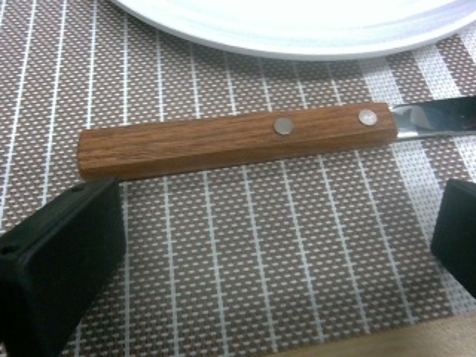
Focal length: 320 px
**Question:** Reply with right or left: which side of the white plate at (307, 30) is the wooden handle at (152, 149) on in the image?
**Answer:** left

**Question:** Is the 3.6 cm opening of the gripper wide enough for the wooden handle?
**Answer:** yes

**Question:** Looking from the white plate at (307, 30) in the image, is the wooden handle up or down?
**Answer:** down

